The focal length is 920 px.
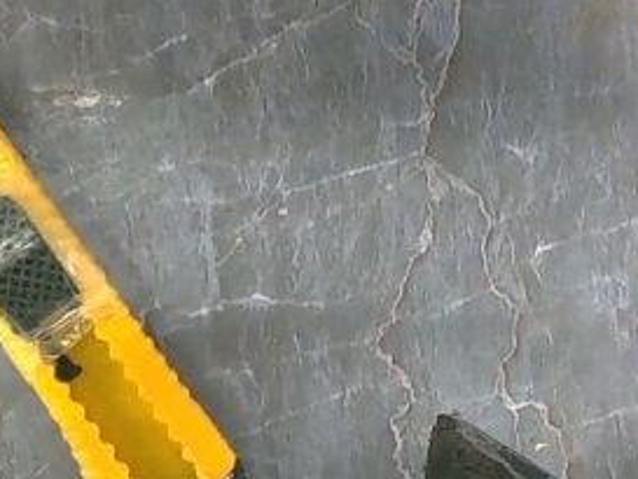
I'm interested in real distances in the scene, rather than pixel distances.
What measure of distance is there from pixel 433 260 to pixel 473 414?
34 mm

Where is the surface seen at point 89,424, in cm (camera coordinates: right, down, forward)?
(-4.2, 3.4, 16.3)

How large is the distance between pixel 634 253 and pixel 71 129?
4.77 inches

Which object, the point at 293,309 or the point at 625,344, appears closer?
the point at 293,309

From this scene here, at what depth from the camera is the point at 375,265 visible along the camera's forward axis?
0.189 meters

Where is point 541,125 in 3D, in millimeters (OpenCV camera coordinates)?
(45, -23, 199)

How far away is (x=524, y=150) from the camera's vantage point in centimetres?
19.8

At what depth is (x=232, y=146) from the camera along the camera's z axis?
0.181 m

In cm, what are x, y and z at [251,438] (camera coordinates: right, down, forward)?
(-1.4, 4.0, 18.2)

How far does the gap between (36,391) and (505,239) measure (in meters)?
0.101

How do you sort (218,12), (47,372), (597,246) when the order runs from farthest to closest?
(597,246), (218,12), (47,372)

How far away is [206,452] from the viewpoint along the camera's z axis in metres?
0.168

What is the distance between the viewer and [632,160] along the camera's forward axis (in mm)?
204

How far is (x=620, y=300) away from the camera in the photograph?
0.204 meters

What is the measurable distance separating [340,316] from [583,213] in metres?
0.057

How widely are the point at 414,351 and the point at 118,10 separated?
0.294 feet

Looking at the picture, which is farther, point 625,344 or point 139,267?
point 625,344

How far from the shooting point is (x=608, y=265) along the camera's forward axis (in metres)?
0.203

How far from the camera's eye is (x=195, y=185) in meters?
0.179

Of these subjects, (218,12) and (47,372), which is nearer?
(47,372)

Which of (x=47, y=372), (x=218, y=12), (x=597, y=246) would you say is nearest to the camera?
(x=47, y=372)

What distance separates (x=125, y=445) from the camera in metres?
0.165

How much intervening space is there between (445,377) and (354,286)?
0.028 meters
